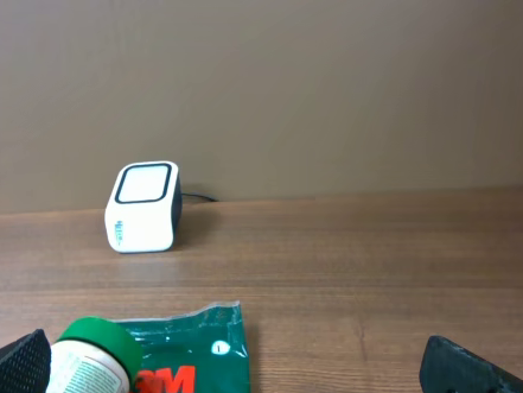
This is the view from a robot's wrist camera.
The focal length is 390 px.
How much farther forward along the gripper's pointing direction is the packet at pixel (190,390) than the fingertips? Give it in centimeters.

13.7 centimeters.

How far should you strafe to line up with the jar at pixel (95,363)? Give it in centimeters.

9.8 centimeters to the left.

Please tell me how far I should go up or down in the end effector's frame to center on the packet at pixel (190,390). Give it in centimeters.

17.2 centimeters down.

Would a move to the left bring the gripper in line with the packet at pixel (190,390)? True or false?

True.

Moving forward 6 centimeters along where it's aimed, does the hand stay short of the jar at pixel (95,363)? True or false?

True.

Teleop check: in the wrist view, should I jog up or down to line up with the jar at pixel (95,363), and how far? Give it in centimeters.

13.5 centimeters down.

